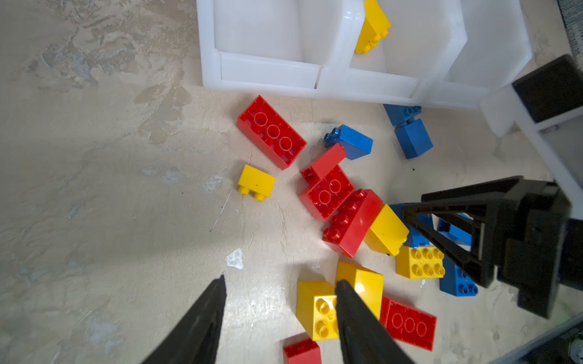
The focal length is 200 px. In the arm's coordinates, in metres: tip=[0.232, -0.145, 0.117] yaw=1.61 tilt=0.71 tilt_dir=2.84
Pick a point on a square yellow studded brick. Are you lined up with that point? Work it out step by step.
Square yellow studded brick: at (385, 237)
Spot straight below the gripper: (249, 257)
Gap right in the picture ≈ 0.130 m
Gap up in the picture ≈ 0.016 m
Picture right, in the arm's axes = (cos(yaw), sin(yaw)) = (cos(1.61), sin(1.61)) = (-0.039, 0.999)
Picture up, in the arm's axes = (-sin(yaw), cos(yaw)) = (-0.999, -0.039)
Move = gap right × picture right + gap up × picture up = 0.130 × (-0.039, 0.999) + 0.016 × (-0.999, -0.039) = (-0.021, 0.129) m
New position = tip + move = (0.232, -0.145) + (-0.021, 0.129) = (0.211, -0.016) m
Length of the move = √((-0.021)² + 0.129²) = 0.131 m
Lined up (within 0.02 m)? 0.131 ≥ 0.02, so no
